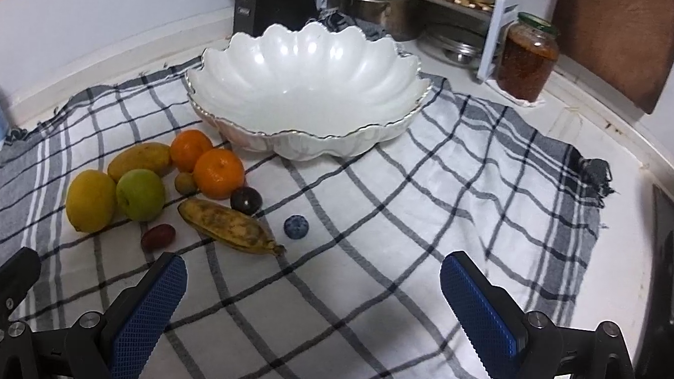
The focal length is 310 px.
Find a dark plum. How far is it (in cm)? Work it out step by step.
Pixel: (246, 199)
Opposite edges: (232, 193), (261, 206)
Apparent span = √((261 - 232)² + (206 - 193)²) = 32 px
True span ≈ 2.8 cm
Depth = focal length × true span / apparent span = 310 × 2.8 / 32 = 27.1 cm
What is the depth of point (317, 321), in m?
0.203
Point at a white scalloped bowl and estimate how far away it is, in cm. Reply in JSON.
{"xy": [308, 60], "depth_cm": 45.2}
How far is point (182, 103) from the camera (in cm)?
40.8
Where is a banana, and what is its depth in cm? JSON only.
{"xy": [229, 223], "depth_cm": 23.6}
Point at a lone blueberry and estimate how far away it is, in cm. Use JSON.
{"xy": [296, 226], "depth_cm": 25.0}
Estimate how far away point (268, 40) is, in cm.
43.8
